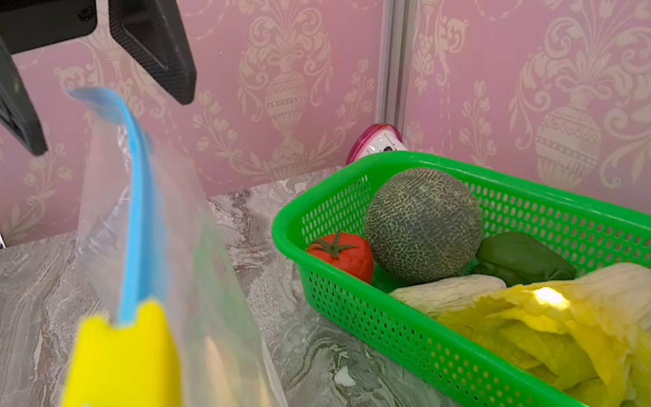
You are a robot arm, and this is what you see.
<question>Depth reading at the surface at <381, 323> (m)?</question>
<answer>It's roughly 0.418 metres from the lens.</answer>
<question>Depth reading at the surface at <332, 111> (m)?</question>
<answer>It's roughly 0.836 metres from the lens.</answer>
<question>Depth reading at the surface at <508, 327> (m)?</question>
<answer>It's roughly 0.399 metres from the lens.</answer>
<question>Depth reading at the surface at <563, 226> (m)?</question>
<answer>It's roughly 0.534 metres from the lens.</answer>
<question>Depth reading at the surface at <184, 77> (m)?</question>
<answer>It's roughly 0.148 metres from the lens.</answer>
